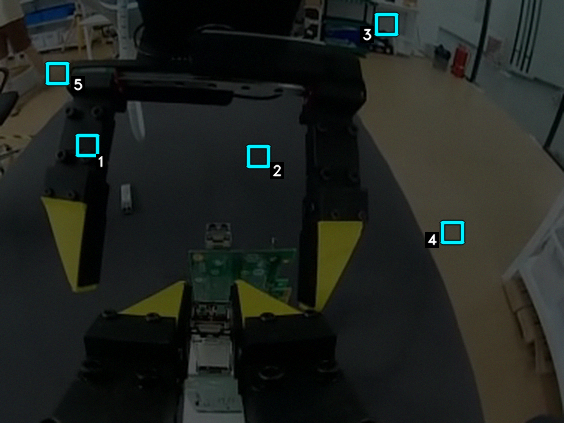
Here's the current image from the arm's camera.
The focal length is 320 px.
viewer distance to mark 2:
20 inches.
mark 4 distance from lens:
57 inches.
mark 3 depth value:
139 inches.
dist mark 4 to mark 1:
65 inches.
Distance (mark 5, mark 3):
163 inches.
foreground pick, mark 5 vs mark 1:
Mark 1.
